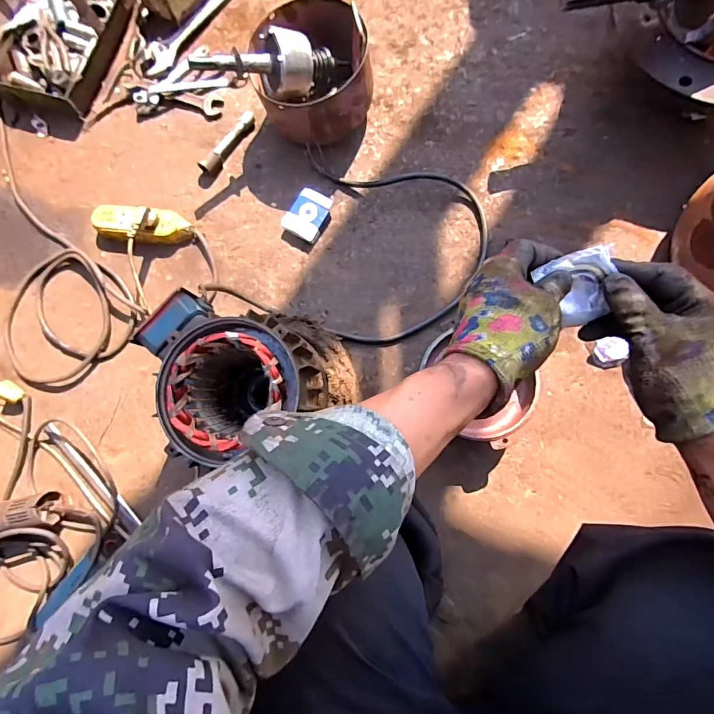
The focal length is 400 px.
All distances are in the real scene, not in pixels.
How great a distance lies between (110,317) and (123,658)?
711 mm

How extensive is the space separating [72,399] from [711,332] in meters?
0.910

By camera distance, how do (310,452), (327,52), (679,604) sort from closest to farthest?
(310,452) → (679,604) → (327,52)

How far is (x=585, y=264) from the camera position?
338 mm

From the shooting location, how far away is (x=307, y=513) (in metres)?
0.223

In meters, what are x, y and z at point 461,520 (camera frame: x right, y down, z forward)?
(0.168, 0.264, 0.650)

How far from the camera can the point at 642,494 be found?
0.624m

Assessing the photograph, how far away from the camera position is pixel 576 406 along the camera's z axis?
0.658 metres

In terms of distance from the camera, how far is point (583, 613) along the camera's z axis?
1.261 feet

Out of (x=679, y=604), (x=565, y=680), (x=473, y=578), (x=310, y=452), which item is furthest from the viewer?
(x=473, y=578)

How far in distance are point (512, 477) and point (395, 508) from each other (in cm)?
48.8

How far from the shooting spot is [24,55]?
81.0cm

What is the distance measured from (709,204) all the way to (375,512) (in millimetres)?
668

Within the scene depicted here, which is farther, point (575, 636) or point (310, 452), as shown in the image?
point (575, 636)

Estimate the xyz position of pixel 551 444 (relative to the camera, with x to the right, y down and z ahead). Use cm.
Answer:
(31.3, 14.0, 65.0)

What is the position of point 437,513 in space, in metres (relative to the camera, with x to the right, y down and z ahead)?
(0.129, 0.253, 0.652)

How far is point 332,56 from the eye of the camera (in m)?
0.716

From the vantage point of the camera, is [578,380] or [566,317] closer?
[566,317]

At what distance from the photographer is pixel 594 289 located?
1.140 feet

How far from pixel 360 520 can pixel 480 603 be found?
21.00 inches

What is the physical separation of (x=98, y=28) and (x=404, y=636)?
1.121m

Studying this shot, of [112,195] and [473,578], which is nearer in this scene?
[473,578]

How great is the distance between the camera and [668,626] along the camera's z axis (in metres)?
0.339
